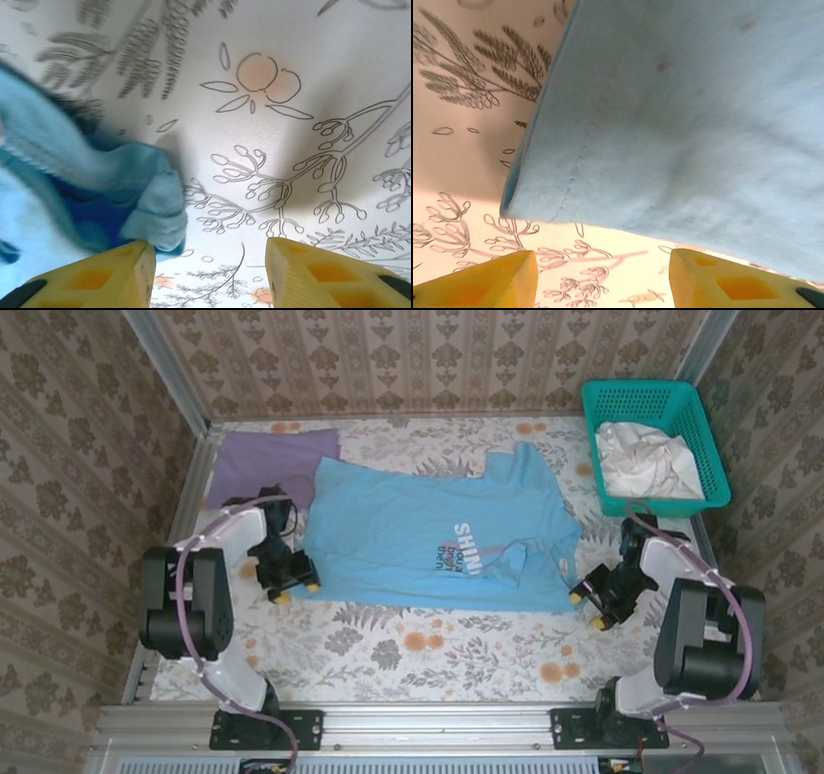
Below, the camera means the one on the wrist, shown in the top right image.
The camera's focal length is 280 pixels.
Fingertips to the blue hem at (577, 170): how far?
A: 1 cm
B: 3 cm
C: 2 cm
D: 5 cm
B
